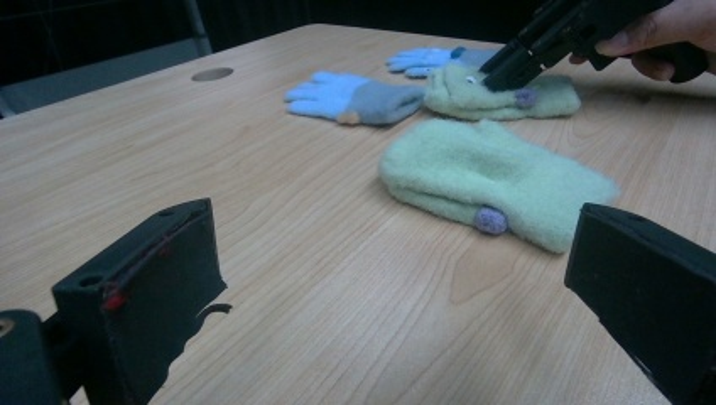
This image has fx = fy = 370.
Question: Work out how far the surface at (157, 93) is from the camera's viewpoint.
A. 73 cm B. 40 cm C. 22 cm D. 12 cm
Answer: B. 40 cm

Question: Work out how far the surface at (439, 340) is from the camera's viewpoint.
A. 14 cm B. 5 cm C. 9 cm D. 23 cm
Answer: A. 14 cm

Question: Work out how far the surface at (154, 368) is from the camera's viewpoint.
A. 4 cm B. 7 cm
Answer: B. 7 cm

Question: Work out how far the surface at (581, 319) is from the camera's viewpoint.
A. 14 cm B. 4 cm C. 8 cm D. 26 cm
Answer: A. 14 cm

Question: Work out how far the surface at (46, 169) is from the camera's viewpoint.
A. 52 cm B. 28 cm
Answer: B. 28 cm

Question: Work out how far the surface at (326, 51) is from the camera's viewpoint.
A. 48 cm B. 25 cm C. 177 cm D. 92 cm
Answer: A. 48 cm

Question: What distance is the surface at (596, 226) from the camera at?
A. 35 cm B. 17 cm C. 8 cm
Answer: C. 8 cm

